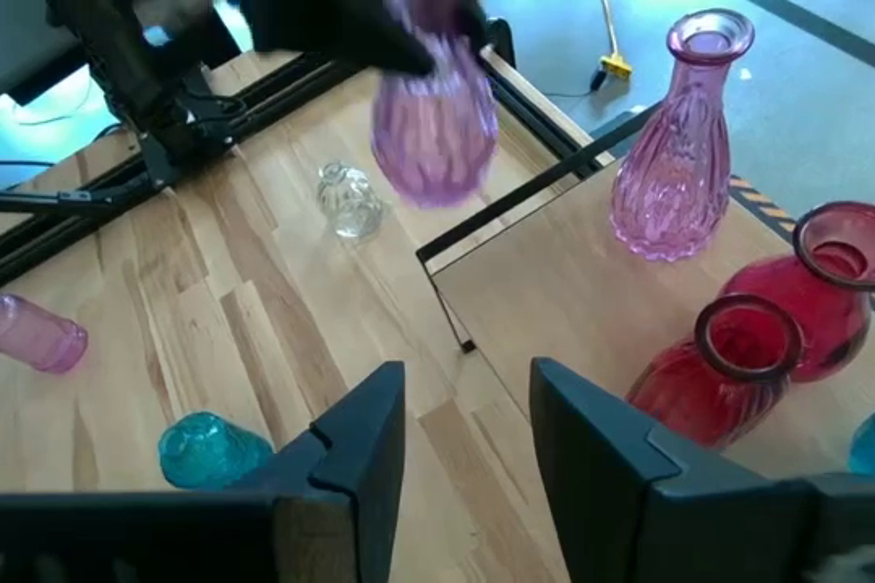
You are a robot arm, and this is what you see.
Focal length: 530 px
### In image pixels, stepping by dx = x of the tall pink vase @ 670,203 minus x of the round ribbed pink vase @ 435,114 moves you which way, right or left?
right

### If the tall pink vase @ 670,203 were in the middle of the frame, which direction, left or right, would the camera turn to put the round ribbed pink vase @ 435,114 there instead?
left

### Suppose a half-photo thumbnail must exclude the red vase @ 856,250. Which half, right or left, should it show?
left

